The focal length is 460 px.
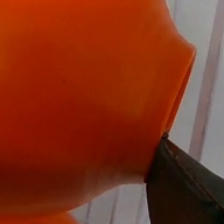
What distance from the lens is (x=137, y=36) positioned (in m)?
0.129

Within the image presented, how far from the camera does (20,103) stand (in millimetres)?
112

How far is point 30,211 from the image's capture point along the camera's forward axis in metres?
0.133

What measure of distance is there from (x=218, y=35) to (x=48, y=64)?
24.9 cm

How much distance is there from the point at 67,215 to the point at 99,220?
0.086m

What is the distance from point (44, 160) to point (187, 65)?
0.183 ft

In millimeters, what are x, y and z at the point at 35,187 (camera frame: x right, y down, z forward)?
(-21, 20, 124)

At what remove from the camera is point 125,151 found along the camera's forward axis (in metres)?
0.135

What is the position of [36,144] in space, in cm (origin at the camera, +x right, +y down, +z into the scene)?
(-2.0, 0.8, 11.8)

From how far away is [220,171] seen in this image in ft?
1.156

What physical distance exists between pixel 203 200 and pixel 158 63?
0.052 meters

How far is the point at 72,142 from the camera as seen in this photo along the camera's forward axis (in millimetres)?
123

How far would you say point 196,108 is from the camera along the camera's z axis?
0.340 meters

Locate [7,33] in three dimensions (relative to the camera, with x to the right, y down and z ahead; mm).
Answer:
(-25, -19, 108)

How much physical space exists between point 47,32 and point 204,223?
57 millimetres

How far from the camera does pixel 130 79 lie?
0.129 metres

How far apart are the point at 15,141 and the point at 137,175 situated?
1.77 inches

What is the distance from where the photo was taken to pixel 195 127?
342 mm
